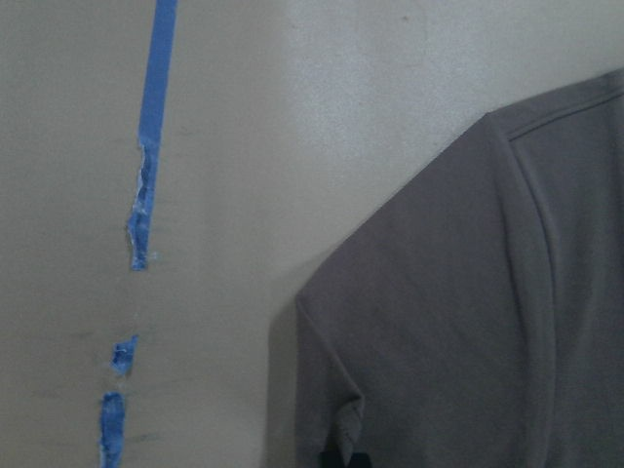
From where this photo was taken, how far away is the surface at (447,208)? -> 22.1 cm.
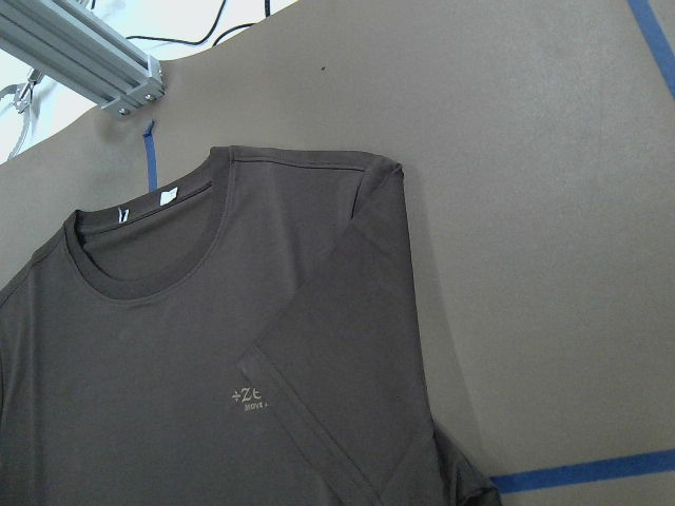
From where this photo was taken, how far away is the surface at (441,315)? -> 31.5 cm.
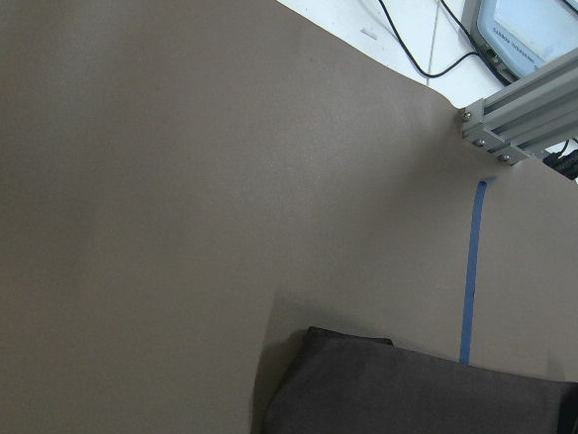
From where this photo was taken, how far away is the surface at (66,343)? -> 23.6 cm.
